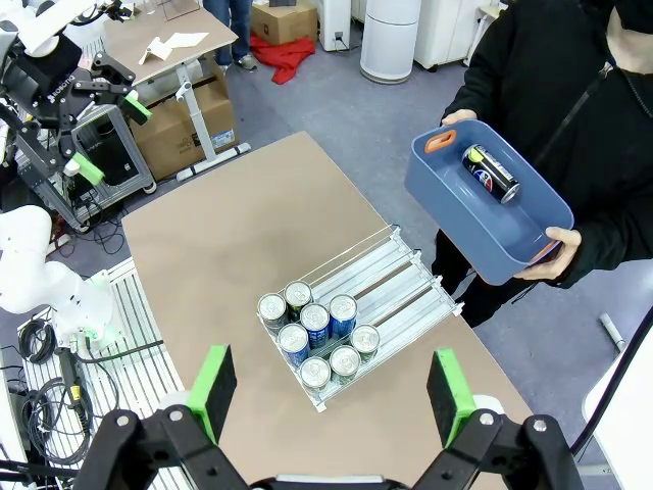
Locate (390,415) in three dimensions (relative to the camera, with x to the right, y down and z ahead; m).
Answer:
(0.132, 0.323, 0.676)

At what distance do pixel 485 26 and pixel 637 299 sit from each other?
7.428 feet

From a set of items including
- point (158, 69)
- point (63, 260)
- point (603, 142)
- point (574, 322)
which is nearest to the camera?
point (603, 142)

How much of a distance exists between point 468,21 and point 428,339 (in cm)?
258.3

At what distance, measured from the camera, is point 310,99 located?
2.419 m

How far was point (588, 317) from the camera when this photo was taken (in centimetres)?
169.6

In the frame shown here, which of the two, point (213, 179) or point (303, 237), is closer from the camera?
point (303, 237)

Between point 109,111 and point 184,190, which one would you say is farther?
point 109,111

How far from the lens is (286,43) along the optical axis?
8.597 ft

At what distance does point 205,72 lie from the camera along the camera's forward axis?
2.029 meters

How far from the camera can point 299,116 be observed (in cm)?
233.5

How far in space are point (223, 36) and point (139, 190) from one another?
3.541 feet

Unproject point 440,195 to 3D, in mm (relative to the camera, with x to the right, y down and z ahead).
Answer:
(185, -93, 560)

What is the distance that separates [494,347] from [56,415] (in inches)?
72.09

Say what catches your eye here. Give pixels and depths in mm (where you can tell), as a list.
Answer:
- dispenser (393, 271): 824 mm
- bin (480, 219)

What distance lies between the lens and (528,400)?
1.507m

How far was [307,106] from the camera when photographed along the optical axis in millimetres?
2379

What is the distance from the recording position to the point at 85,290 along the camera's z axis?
2.630 ft
